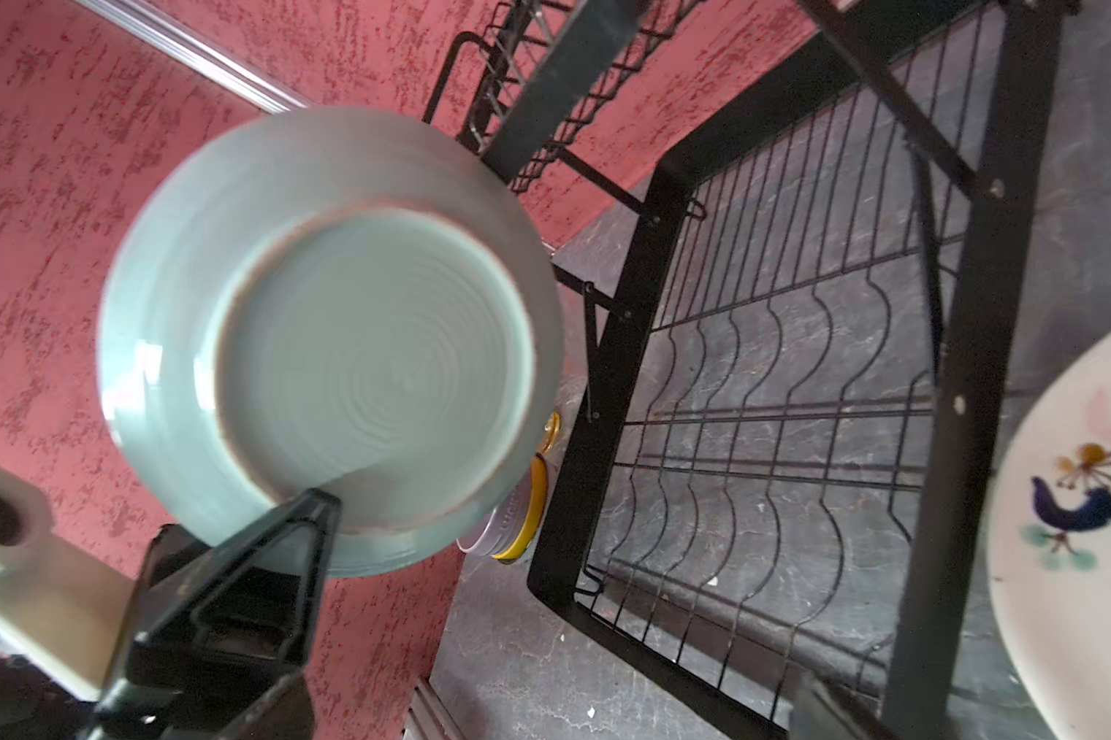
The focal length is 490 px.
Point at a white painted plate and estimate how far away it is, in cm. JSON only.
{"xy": [331, 338], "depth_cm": 19.0}
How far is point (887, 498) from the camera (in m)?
0.260
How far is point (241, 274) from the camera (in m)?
0.167
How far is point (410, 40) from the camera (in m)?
0.608
